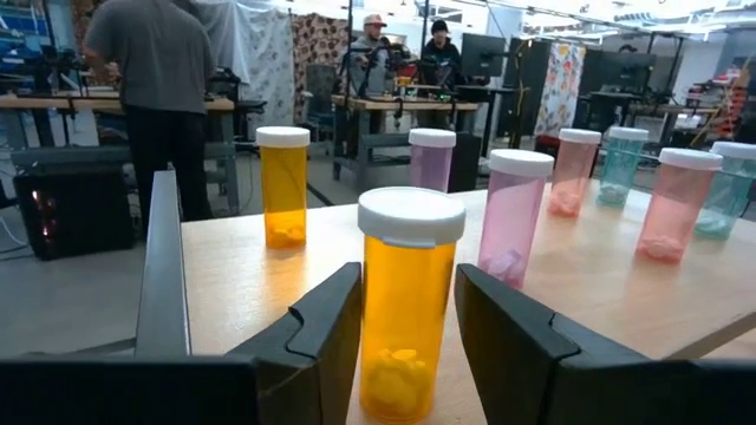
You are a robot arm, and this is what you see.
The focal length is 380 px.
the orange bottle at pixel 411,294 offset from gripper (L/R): 2 mm left
